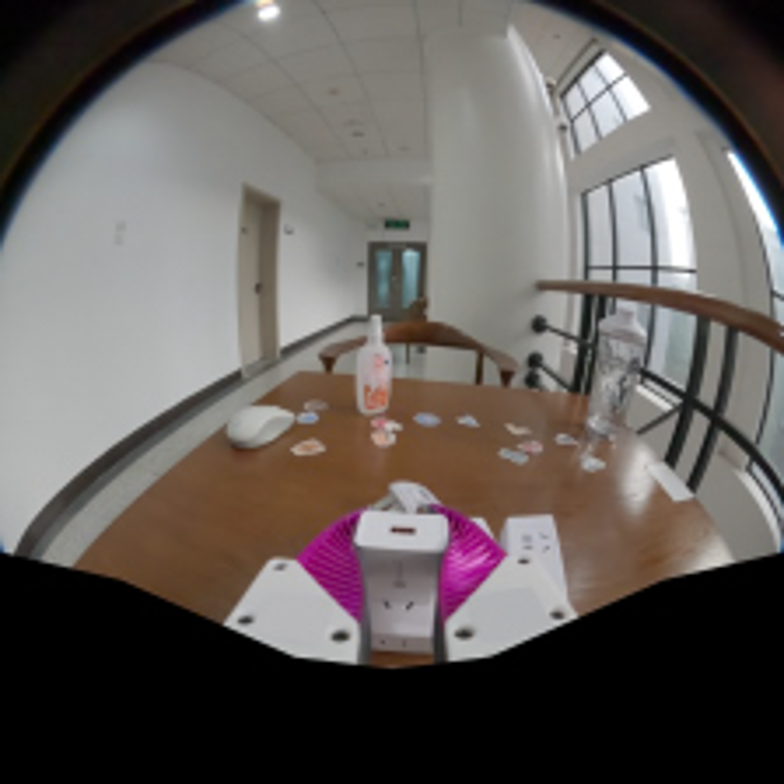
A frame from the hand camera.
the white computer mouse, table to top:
1.5 inches.
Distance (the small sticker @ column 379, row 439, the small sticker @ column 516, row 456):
7.1 inches.
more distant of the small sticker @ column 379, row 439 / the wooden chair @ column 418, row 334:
The wooden chair.
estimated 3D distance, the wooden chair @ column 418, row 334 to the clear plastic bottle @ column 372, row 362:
29.3 inches.
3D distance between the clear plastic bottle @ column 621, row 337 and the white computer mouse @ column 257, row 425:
20.3 inches.
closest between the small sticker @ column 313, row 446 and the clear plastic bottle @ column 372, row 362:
The small sticker.
